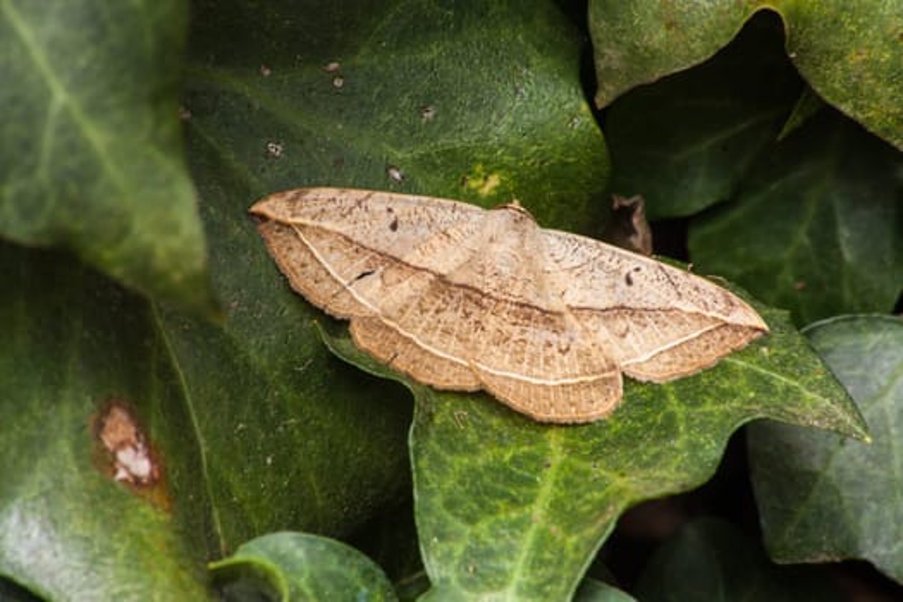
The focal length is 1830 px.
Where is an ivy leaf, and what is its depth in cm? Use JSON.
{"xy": [814, 224], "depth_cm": 15.9}
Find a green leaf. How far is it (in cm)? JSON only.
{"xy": [277, 403], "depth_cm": 13.5}
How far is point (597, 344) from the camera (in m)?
0.137
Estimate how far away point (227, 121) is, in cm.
13.6
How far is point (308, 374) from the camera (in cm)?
13.6
